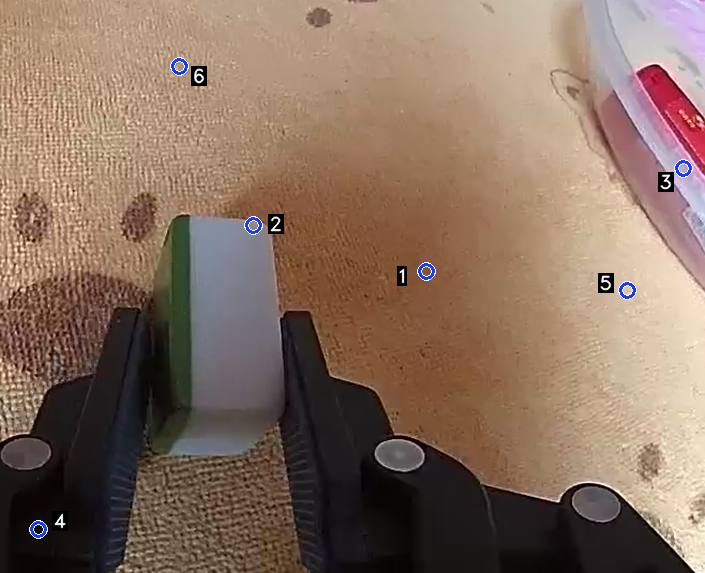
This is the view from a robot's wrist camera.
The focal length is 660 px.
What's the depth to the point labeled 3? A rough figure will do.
approximately 20 cm
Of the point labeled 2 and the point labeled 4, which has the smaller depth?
the point labeled 4
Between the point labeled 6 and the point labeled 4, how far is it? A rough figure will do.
approximately 14 cm
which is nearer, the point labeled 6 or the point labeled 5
the point labeled 6
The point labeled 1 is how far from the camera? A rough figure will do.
approximately 18 cm
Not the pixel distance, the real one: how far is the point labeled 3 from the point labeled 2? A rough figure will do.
approximately 15 cm
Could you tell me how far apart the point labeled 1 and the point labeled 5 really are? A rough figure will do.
approximately 8 cm
